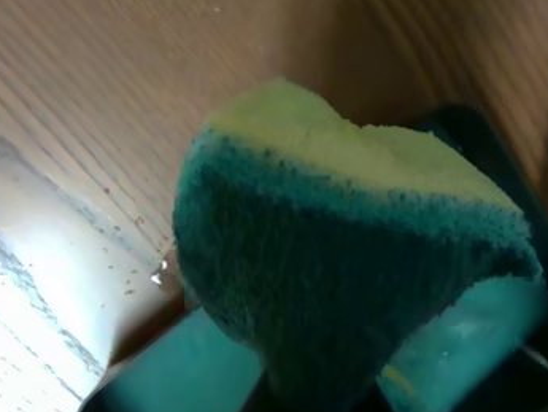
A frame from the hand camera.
What's the depth to the sponge located at (x=343, y=269)?
Options: 25.2 centimeters | 16.5 centimeters | 7.1 centimeters | 10.8 centimeters
7.1 centimeters
From this vantage point, how far off is the spot at pixel (x=172, y=344)?
Options: 17.7 centimeters | 10.5 centimeters | 50.2 centimeters | 29.8 centimeters
29.8 centimeters
Camera-to-spot at pixel (x=67, y=171) range?
Options: 27.8 centimeters | 54.3 centimeters
27.8 centimeters
In terms of distance from the camera, does the spot at pixel (x=84, y=67) exceed the spot at pixel (x=536, y=110)?
Options: Yes | No
No
Need depth of the spot at pixel (x=321, y=280) from the camera.
Options: 13.1 centimeters | 24.1 centimeters | 7.2 centimeters
7.2 centimeters
How far is the spot at pixel (x=78, y=143) from me, looking through this camera?
Options: 17.8 centimeters | 43.0 centimeters | 27.7 centimeters | 11.5 centimeters
27.7 centimeters
Estimate how far from the lens the spot at pixel (x=138, y=31) is.
Options: 47.4 centimeters | 27.2 centimeters
27.2 centimeters
What's the distance between the sponge located at (x=343, y=269) and the spot at pixel (x=138, y=31)?
Options: 50.3 centimeters | 106.2 centimeters | 23.8 centimeters
23.8 centimeters
